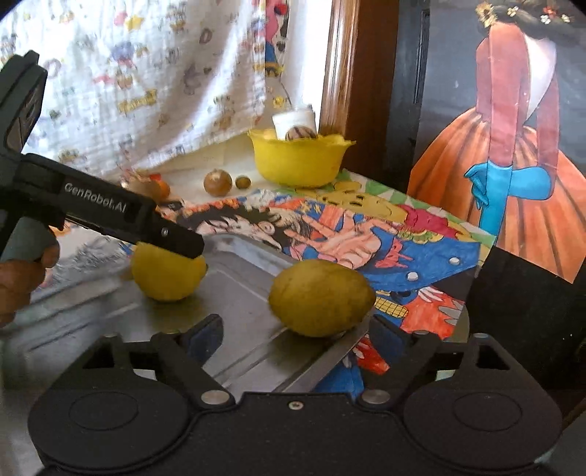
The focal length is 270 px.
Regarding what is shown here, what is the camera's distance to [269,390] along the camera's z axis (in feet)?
0.49

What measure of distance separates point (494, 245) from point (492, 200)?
0.408ft

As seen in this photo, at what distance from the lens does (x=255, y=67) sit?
47.7 centimetres

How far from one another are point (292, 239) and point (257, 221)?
0.224 feet

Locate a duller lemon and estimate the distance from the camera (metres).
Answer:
(321, 297), 0.172 metres

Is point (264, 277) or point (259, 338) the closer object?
point (259, 338)

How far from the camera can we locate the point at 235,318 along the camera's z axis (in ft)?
0.67

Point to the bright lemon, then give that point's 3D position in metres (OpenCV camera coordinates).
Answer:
[166, 275], at (-0.095, 0.016, 0.185)

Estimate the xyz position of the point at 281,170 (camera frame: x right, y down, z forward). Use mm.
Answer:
(-28, -153, 491)

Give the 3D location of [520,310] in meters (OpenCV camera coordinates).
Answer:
(0.667, 0.171, 0.597)

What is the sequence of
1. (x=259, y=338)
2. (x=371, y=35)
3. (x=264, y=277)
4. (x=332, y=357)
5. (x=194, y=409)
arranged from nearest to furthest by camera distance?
(x=194, y=409)
(x=332, y=357)
(x=259, y=338)
(x=264, y=277)
(x=371, y=35)

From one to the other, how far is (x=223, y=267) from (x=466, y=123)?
70.4 centimetres

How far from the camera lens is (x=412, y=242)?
0.29 meters

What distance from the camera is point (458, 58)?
50.0 centimetres

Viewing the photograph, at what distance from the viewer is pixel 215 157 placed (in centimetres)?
54.4

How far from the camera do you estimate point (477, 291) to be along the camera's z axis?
68.4 centimetres

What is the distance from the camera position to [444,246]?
0.27m

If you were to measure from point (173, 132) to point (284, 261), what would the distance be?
357 millimetres

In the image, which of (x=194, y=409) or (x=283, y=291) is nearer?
(x=194, y=409)
